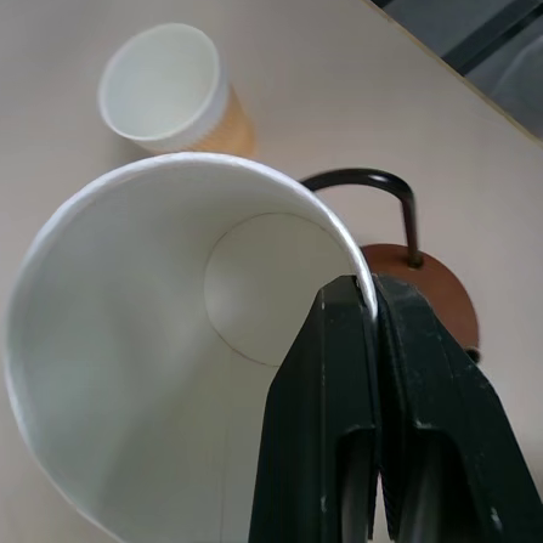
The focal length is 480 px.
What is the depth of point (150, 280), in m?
0.131
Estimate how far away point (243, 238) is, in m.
0.152
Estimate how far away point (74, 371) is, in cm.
10.1
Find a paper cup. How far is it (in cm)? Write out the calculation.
Location: (197, 105)
Endpoints: (100, 86), (233, 90)
Span in pixels = √((233 - 100)² + (90 - 86)²) = 133 px
Physical span ≈ 7.3 cm
Depth = focal length · physical span / span in pixels = 480 · 7.3 / 133 = 26.3 cm
